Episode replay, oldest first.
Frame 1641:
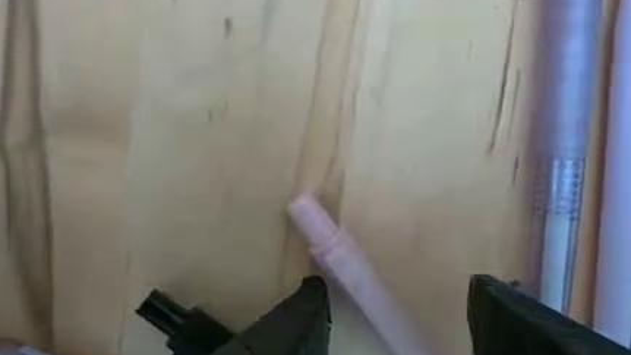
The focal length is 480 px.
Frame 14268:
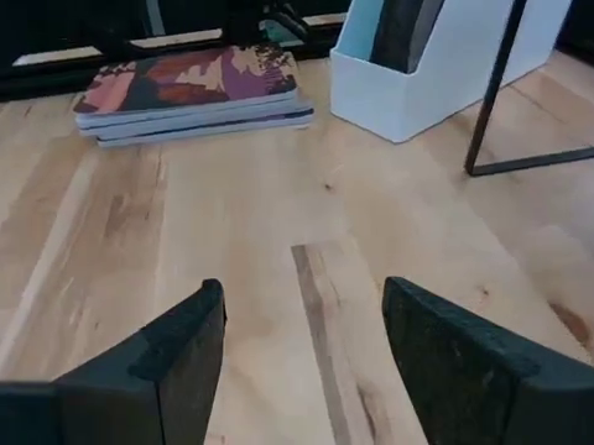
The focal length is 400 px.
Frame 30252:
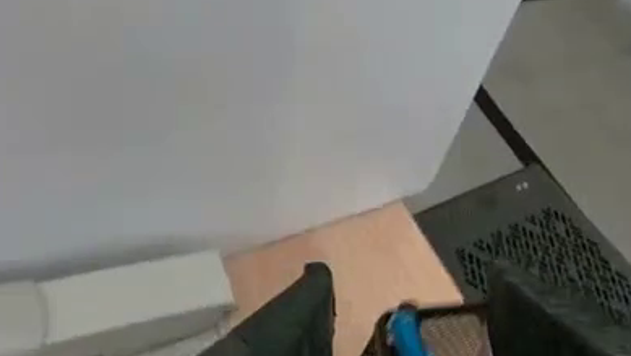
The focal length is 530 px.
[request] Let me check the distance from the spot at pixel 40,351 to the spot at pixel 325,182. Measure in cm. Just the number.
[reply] 12.1
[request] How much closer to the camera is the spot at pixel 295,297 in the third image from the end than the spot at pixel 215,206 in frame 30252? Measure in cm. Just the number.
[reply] 11.7
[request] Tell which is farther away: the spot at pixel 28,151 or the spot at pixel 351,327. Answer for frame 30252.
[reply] spot at pixel 351,327
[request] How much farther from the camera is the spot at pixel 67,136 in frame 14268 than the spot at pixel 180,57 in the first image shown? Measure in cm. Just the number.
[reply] 30.5
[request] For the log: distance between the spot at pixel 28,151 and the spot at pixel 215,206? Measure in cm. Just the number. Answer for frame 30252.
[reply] 7.2
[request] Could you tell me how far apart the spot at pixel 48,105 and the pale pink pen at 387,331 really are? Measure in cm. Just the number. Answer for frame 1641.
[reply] 8.4
